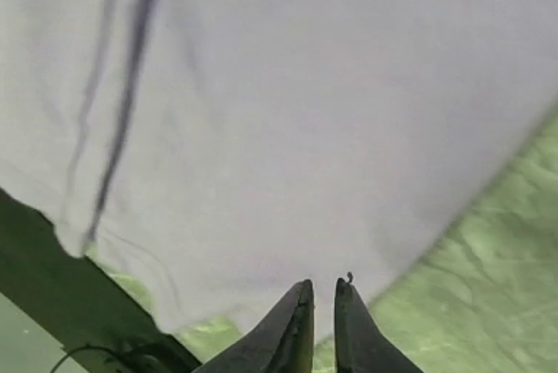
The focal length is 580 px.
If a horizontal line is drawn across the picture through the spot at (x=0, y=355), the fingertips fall above it.
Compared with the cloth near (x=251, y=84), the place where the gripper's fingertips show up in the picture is lower.
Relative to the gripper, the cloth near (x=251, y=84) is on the left.
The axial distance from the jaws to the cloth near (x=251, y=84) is 2.8 in.
